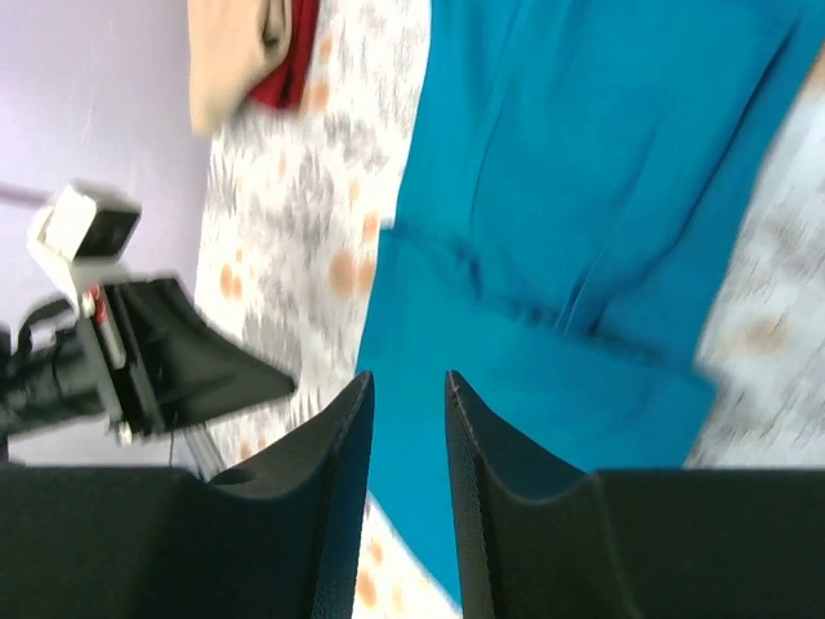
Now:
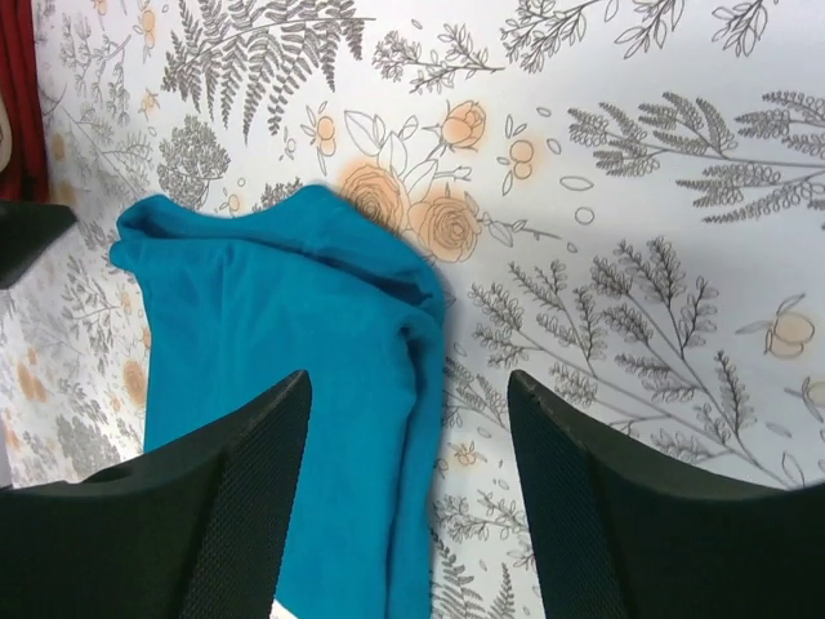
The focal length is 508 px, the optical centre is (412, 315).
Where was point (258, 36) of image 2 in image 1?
out of view
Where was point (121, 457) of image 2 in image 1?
[303, 352]
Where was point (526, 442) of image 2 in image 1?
on the gripper
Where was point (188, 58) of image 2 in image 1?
out of view
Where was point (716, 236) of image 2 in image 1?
out of view
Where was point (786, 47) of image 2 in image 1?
out of view
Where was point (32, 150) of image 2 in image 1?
[302, 52]
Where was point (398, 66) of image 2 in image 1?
out of view
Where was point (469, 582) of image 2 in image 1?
hidden
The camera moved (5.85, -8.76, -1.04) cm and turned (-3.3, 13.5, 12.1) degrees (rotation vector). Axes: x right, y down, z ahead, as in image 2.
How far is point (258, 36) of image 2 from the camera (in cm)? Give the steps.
Match in image 1: out of view, so can't triangulate
Depth ~ 24.2 cm
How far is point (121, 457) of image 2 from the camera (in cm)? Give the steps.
Match in image 1: (303, 352)
Lens distortion: small
Without the rotation = (303, 352) rotated by (3.3, -13.5, -12.1) degrees = (178, 362)
Disparity in y = 362 - 457 = -95 px
Pixels from centre = 362 - 315 = 47 px
Depth = (focal length * move down - pixels from centre * move ahead) / disparity = (508 * (-8.76) - 47 * (-1.04)) / (-95) = (-4450.08 - (-48.88)) / (-95) = -4401.2 / (-95) = 46.3 cm
